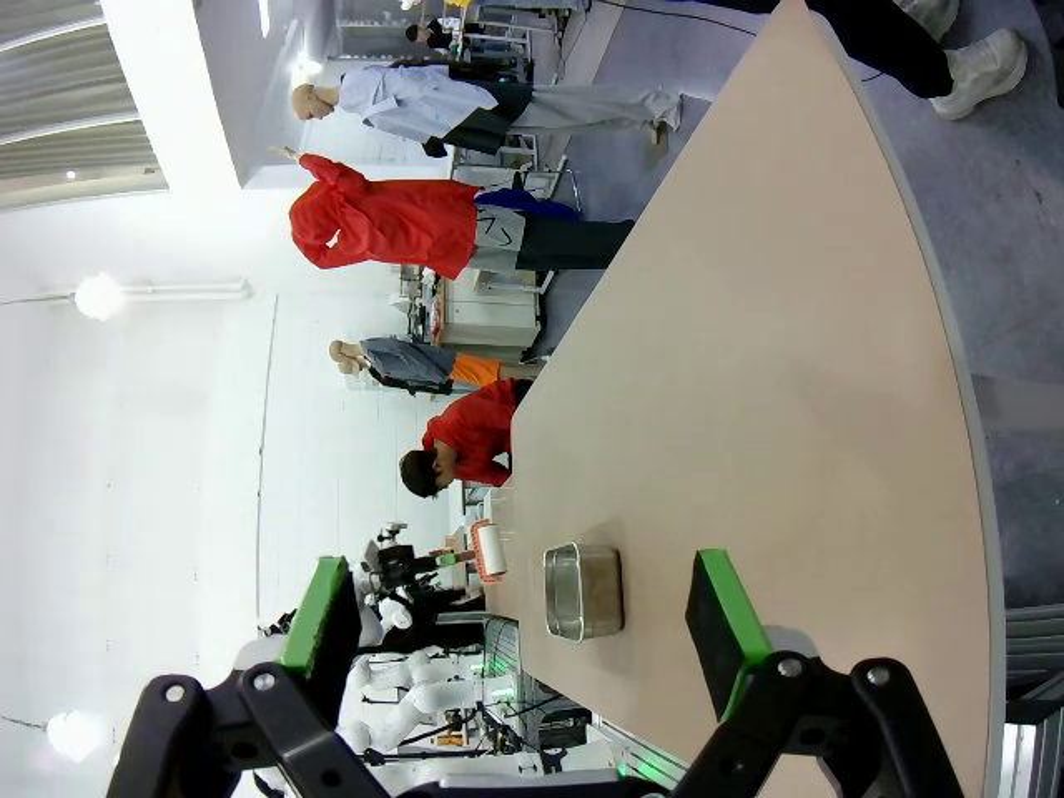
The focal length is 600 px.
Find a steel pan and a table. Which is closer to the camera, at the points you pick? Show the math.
Steel pan: at (582, 589), depth ≈ 68.9 cm
Table: at (765, 333), depth ≈ 44.2 cm
Compare the depths: 44.2 < 68.9
Closer: table
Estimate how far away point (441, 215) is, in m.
2.592
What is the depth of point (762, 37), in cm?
41.7
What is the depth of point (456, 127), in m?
2.208
